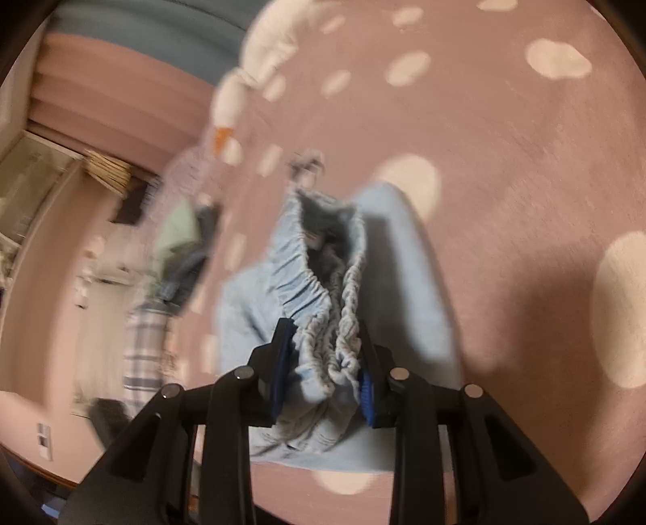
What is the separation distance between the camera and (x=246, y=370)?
0.077 m

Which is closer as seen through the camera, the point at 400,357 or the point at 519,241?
the point at 519,241

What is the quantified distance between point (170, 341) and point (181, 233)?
43.4 cm

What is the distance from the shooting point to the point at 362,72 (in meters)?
0.304

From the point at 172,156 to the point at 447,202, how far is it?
1750mm

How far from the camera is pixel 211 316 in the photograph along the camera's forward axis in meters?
0.433

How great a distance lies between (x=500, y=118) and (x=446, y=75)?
0.098 metres

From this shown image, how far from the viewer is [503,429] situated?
4.5 cm

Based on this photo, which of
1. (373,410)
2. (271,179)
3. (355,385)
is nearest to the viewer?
(373,410)

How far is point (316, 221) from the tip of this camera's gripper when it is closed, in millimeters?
63

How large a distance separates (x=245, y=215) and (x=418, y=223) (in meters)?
0.376

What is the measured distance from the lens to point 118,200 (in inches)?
51.47

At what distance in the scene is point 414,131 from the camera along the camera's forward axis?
19.0cm

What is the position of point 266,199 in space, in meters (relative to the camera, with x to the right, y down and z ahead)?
(-0.099, -0.109, 0.404)

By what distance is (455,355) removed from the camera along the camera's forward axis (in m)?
0.111

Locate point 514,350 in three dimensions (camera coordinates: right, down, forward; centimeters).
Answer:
(9.4, 4.3, 8.9)

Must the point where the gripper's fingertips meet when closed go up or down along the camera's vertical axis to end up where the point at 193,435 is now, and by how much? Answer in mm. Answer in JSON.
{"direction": "down", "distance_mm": 20}

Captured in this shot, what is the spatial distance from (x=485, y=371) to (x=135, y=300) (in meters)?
1.098

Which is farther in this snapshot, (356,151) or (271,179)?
(271,179)

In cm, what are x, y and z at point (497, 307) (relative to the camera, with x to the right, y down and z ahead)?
(8.9, 2.3, 10.4)

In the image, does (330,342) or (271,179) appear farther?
(271,179)

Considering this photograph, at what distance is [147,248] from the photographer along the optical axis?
892 millimetres

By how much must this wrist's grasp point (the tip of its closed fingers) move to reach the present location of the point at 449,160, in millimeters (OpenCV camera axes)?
(91, -112, 24)

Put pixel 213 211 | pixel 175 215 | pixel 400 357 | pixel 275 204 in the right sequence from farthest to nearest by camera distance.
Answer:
pixel 213 211 > pixel 175 215 > pixel 275 204 > pixel 400 357

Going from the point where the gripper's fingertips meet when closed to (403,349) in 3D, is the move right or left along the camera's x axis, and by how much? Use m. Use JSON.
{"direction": "right", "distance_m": 0.044}

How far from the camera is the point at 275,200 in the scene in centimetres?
36.9
